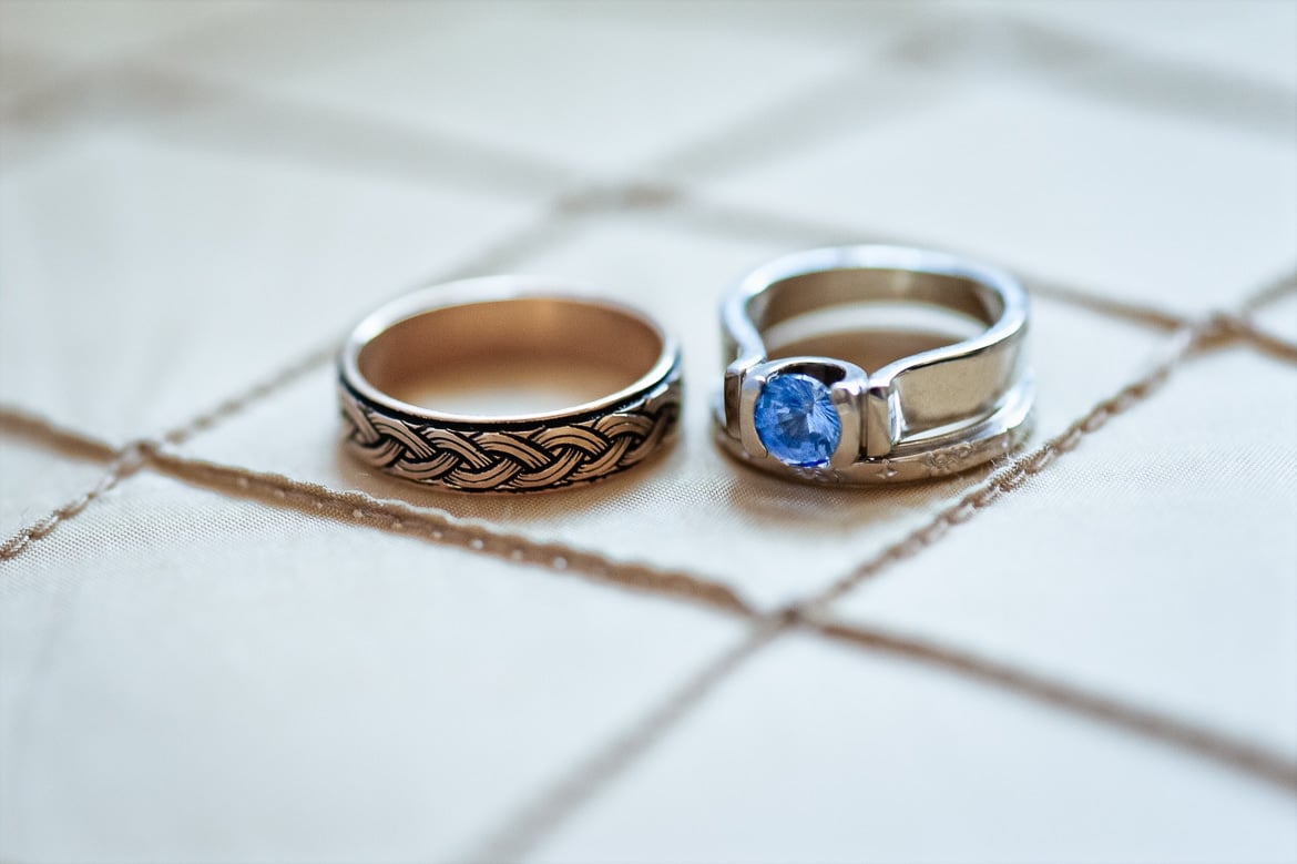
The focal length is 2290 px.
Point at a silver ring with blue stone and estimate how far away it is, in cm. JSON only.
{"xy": [882, 402], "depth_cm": 14.3}
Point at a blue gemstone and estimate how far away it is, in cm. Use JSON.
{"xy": [798, 420], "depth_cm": 14.5}
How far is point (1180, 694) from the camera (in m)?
0.128
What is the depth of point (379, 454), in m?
0.150
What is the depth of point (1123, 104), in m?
0.211
